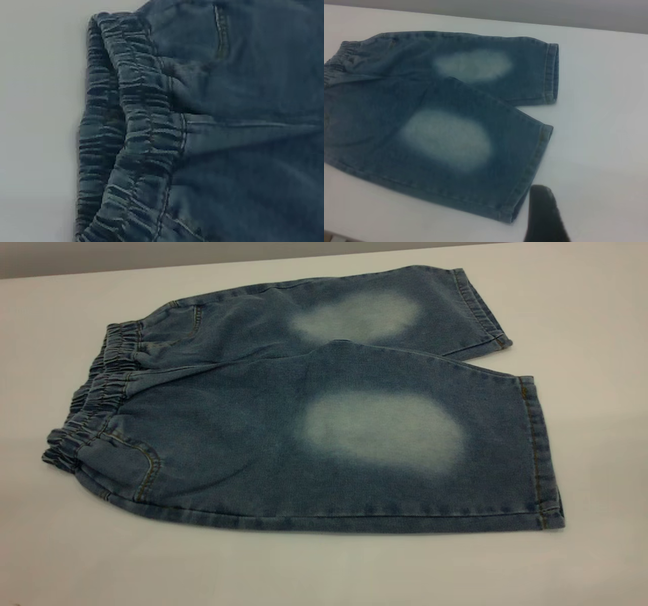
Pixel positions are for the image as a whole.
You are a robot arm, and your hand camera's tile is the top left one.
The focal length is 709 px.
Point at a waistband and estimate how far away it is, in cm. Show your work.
Position in the image: (125, 166)
Opposite edges: (79, 139), (182, 149)
Apparent size = sqrt((182 - 79)^2 + (149 - 139)^2) = 103 px
Actual size: about 7.6 cm
Depth = focal length * actual size / apparent size = 709 * 7.6 / 103 = 52.3 cm
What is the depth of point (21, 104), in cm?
55.7
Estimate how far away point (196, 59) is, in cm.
58.9
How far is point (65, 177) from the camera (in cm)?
52.1
